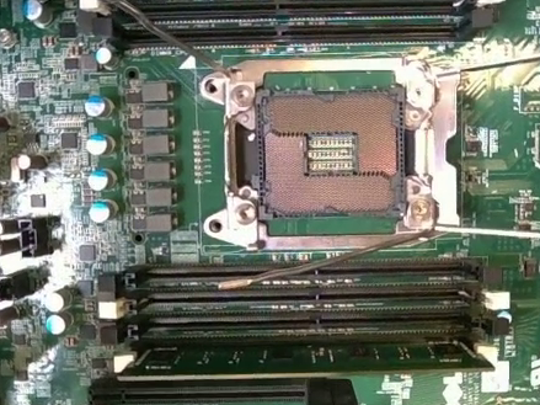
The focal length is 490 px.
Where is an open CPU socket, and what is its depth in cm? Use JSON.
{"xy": [330, 153], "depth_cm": 19.6}
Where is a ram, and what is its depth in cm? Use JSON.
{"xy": [208, 358], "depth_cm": 18.4}
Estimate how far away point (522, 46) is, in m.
0.20
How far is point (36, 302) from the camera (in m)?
0.20
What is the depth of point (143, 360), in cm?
18.4
